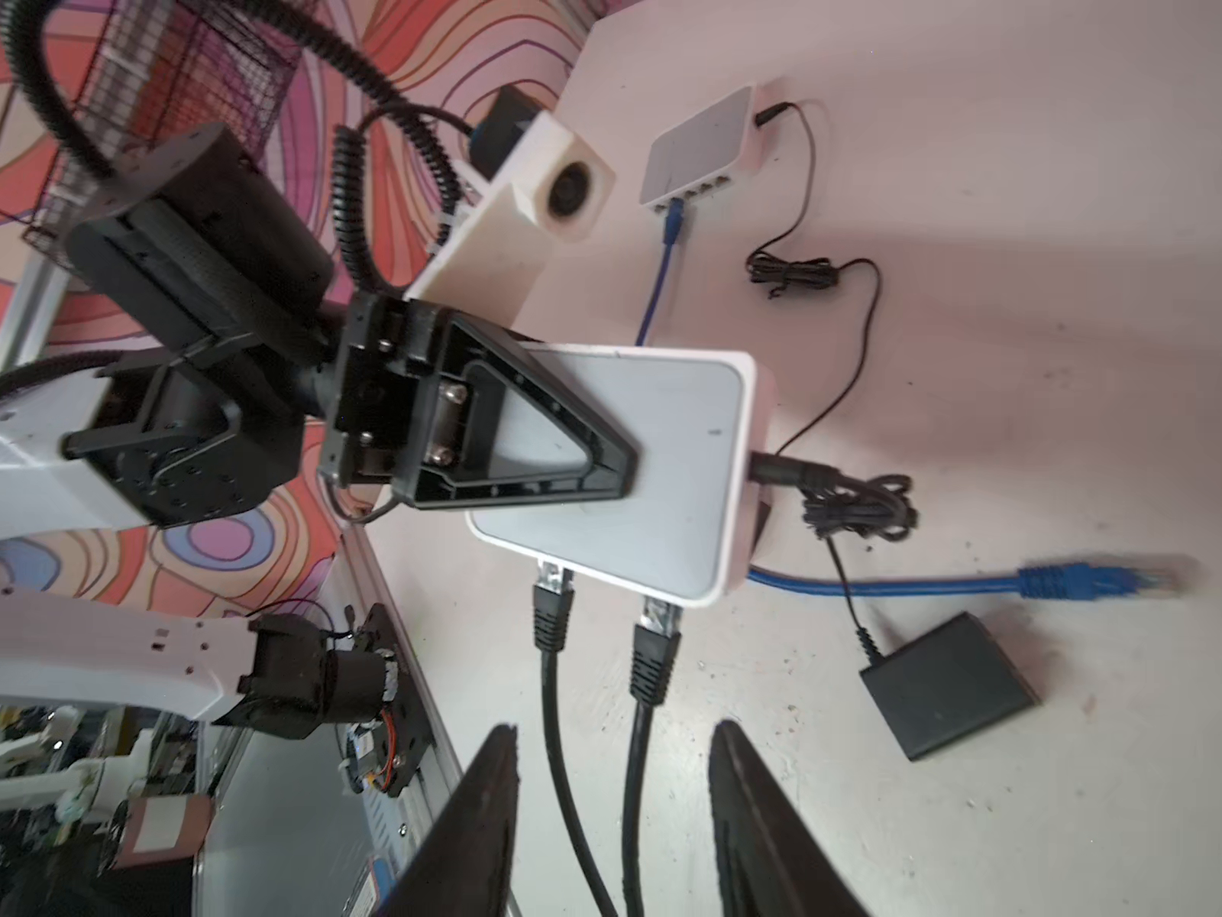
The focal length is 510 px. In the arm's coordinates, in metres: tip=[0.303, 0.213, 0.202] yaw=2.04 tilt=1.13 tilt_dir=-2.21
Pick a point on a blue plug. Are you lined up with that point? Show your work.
Blue plug: at (1091, 579)
Spot straight below the gripper: (901, 741)
Gap right in the picture: about 0.080 m
Gap up in the picture: about 0.049 m
Picture right, in the arm's axes = (cos(yaw), sin(yaw)) = (cos(2.04), sin(2.04)) = (-0.452, 0.892)
Picture up, in the arm's axes = (-sin(yaw), cos(yaw)) = (-0.892, -0.452)
Move = gap right * picture right + gap up * picture up = 0.080 * (-0.452, 0.892) + 0.049 * (-0.892, -0.452) = (-0.080, 0.049) m
Target = tip + move = (0.303, 0.213) + (-0.080, 0.049) = (0.223, 0.262) m
Length of the move = sqrt((-0.080)^2 + 0.049^2) = 0.094 m
Lined up (within 0.02 m)? 0.094 >= 0.02, so no
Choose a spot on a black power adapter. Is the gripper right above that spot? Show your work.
Black power adapter: at (948, 682)
Spot straight below the gripper: (901, 741)
Gap right in the picture: about 0.029 m
Gap up in the picture: about 0.019 m
Picture right, in the arm's axes = (cos(yaw), sin(yaw)) = (cos(2.04), sin(2.04)) = (-0.452, 0.892)
Picture up, in the arm's axes = (-sin(yaw), cos(yaw)) = (-0.892, -0.452)
Move = gap right * picture right + gap up * picture up = 0.029 * (-0.452, 0.892) + 0.019 * (-0.892, -0.452) = (-0.030, 0.017) m
Target = tip + move = (0.303, 0.213) + (-0.030, 0.017) = (0.273, 0.230) m
Length of the move = sqrt((-0.030)^2 + 0.017^2) = 0.034 m
Lined up (within 0.02 m)? 0.034 >= 0.02, so no
